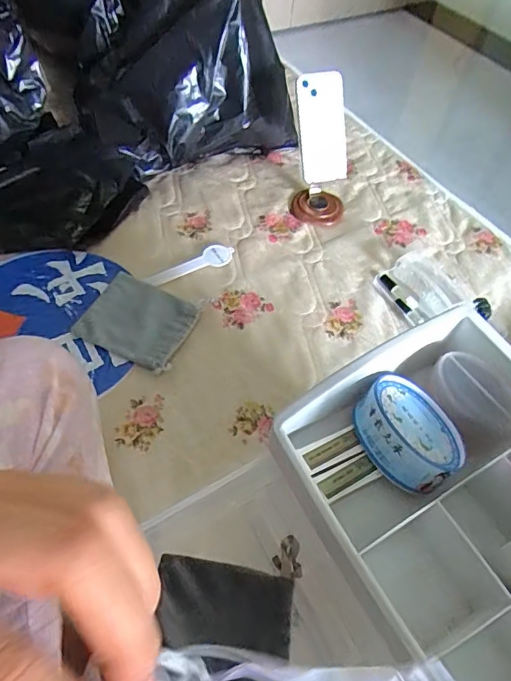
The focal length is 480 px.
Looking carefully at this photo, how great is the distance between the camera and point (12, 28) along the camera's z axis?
0.69 m

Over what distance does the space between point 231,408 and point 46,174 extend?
1.705ft

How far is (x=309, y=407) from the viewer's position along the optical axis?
0.32 metres

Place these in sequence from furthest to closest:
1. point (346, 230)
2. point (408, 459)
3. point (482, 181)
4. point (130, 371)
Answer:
point (482, 181), point (346, 230), point (130, 371), point (408, 459)

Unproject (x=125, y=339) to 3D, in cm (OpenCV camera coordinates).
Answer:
(-16.6, -0.1, 62.4)

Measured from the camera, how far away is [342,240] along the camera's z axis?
77.1 cm

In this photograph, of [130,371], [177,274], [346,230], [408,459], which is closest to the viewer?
[408,459]

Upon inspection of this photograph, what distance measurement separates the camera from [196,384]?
0.61 m

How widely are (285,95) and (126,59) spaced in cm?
26.7

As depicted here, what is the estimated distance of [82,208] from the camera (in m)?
0.77

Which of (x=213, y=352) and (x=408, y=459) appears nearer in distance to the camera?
(x=408, y=459)

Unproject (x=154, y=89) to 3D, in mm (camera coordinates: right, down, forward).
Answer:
(-158, -395, 771)

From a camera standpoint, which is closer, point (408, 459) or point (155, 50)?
point (408, 459)

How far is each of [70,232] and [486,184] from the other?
1604 millimetres

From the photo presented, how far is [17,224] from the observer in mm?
734

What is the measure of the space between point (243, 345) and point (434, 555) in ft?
1.27

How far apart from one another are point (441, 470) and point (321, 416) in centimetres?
8.9

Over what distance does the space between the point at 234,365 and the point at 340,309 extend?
17.8 cm

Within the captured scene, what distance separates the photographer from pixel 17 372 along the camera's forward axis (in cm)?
43.2

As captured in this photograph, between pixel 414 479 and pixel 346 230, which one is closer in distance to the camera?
pixel 414 479

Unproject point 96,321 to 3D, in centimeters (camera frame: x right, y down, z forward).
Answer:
(-20.7, -2.5, 63.5)

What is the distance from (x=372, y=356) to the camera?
32.4 cm

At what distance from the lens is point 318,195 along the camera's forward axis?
821 mm
